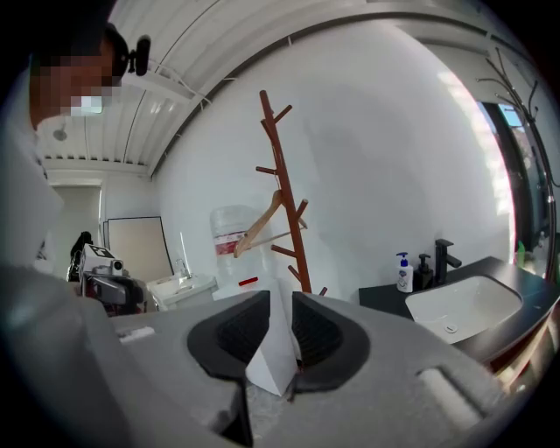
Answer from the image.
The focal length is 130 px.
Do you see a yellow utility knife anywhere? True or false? false
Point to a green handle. no green handle in this image
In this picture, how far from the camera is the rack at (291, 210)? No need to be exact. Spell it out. forty centimetres
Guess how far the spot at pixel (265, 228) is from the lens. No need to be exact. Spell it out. seventy-six centimetres
